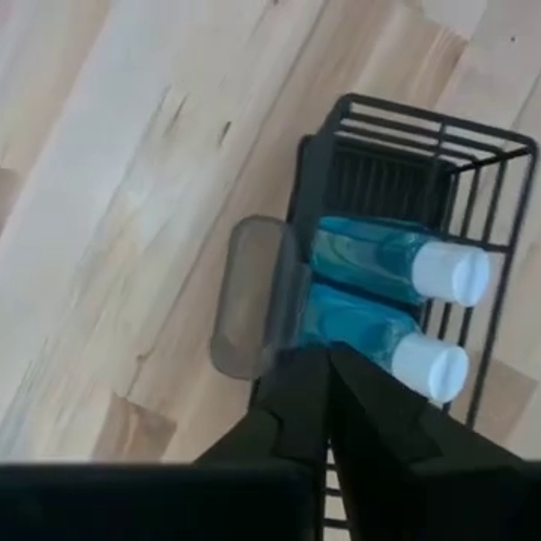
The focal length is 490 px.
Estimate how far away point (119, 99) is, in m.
0.256
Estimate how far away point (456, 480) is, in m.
0.046
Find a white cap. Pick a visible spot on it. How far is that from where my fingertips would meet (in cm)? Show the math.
Where the fingertips would meet: pixel (330, 360), depth ~ 11.0 cm
White cap: pixel (430, 361), depth ~ 18.2 cm
Ahead = object depth - fingertip depth = 18.2 - 11.0 = 7.2 cm
Right of the fingertips ~ 4.4 cm
Down from the fingertips ~ 1.3 cm
Straight-line distance = sqrt(ahead**2 + right**2 + down**2) = sqrt(7.2**2 + 4.4**2 + 1.3**2) = 8.5 cm
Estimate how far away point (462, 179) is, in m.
0.271
